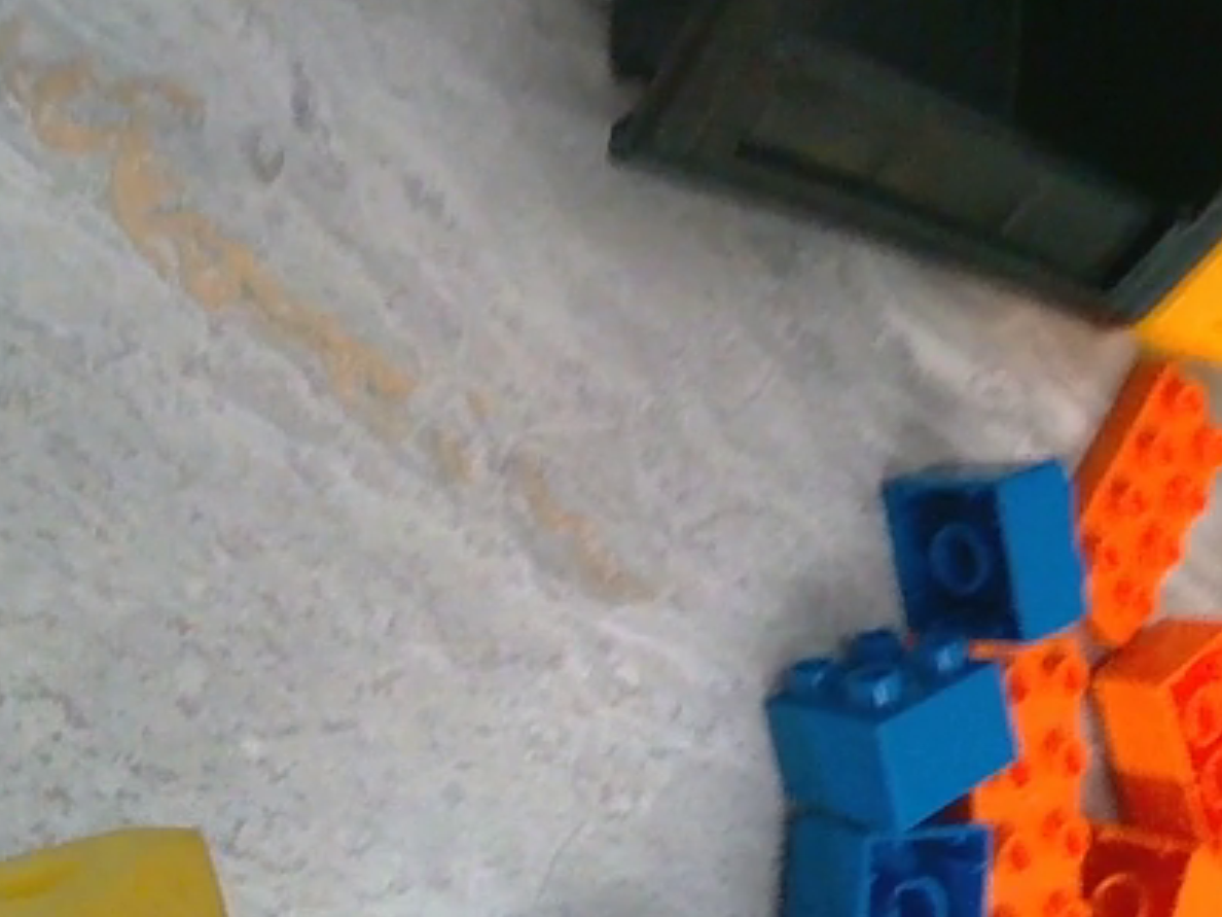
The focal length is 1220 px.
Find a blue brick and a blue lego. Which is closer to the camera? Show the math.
Blue brick: pixel (982, 535), depth ≈ 22.8 cm
Blue lego: pixel (887, 727), depth ≈ 19.9 cm
Compare the depths: 19.9 < 22.8
Closer: blue lego
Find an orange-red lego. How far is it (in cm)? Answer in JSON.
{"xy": [1161, 449], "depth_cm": 28.4}
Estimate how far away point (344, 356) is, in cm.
17.9
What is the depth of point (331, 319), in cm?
17.8
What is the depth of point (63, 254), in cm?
15.7
